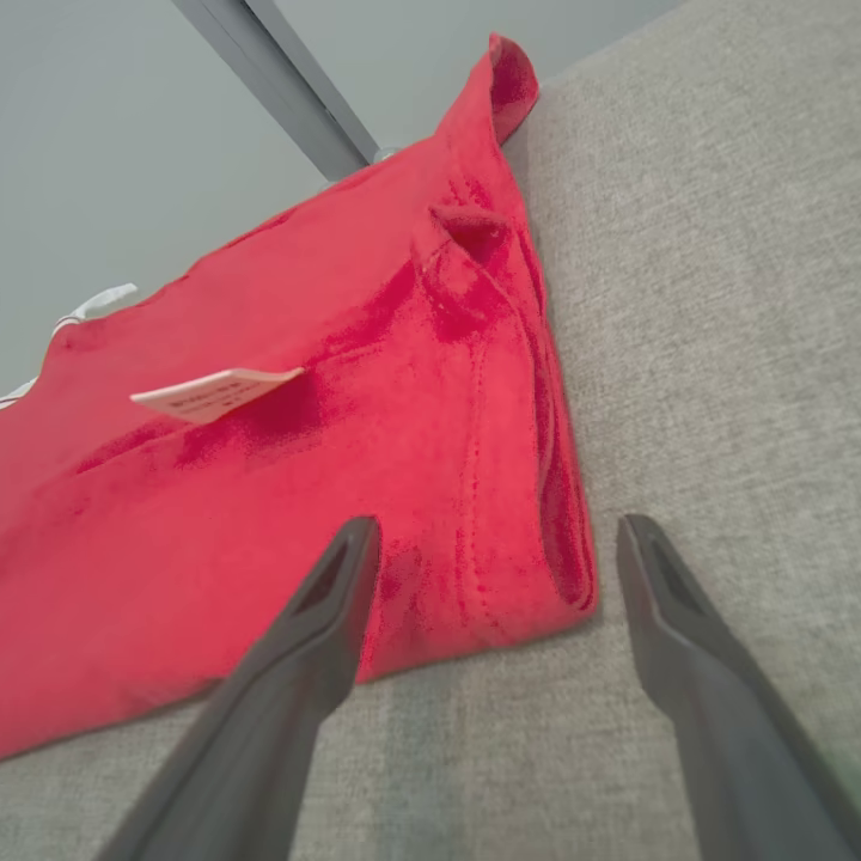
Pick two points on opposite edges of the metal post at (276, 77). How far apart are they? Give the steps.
Physical span ≈ 6.3 cm
Edges: (254, 96), (308, 50)
Span in pixels = √((308 − 254)² + (96 − 50)²) = 71 px
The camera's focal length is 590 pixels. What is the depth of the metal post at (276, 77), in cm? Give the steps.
Depth = focal length × physical span / span in pixels = 590 × 6.3 / 71 = 52.4 cm
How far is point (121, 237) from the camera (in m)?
0.62
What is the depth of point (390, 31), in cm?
46.7
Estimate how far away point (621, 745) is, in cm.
8.4
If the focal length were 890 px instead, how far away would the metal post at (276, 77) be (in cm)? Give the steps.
Depth = focal length × physical span / span in pixels = 890 × 6.3 / 71 = 79.0 cm
